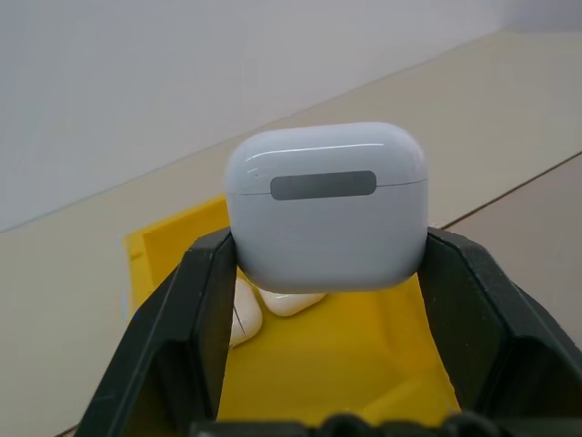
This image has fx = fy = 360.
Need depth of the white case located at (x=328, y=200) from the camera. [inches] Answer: 3.3 inches
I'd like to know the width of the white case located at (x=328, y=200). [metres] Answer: 0.047 metres
